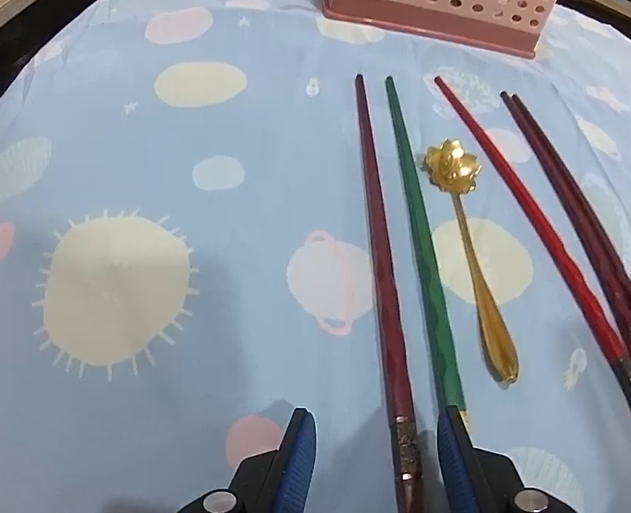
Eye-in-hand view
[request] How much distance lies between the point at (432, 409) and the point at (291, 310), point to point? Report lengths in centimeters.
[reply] about 5.8 cm
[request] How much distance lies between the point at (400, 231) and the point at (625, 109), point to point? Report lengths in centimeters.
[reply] about 27.4 cm
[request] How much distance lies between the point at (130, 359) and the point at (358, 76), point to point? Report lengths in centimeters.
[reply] about 20.0 cm
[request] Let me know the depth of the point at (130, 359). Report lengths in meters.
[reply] about 0.135 m
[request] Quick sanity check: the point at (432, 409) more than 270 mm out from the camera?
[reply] no
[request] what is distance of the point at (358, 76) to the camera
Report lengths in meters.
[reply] about 0.248 m
